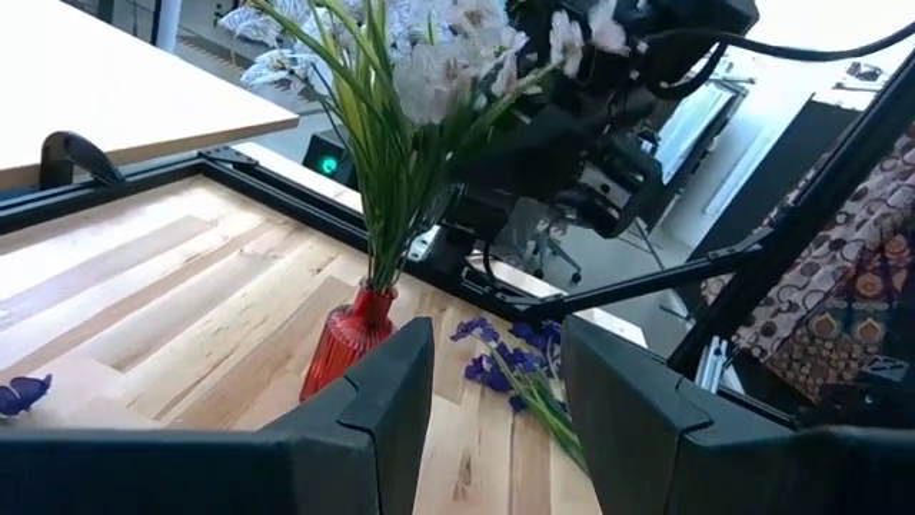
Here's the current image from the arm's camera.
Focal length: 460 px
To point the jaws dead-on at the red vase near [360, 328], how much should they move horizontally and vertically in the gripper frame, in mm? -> 84 millimetres to the left / 107 millimetres down
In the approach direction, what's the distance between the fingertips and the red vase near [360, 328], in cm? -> 20.6 centimetres
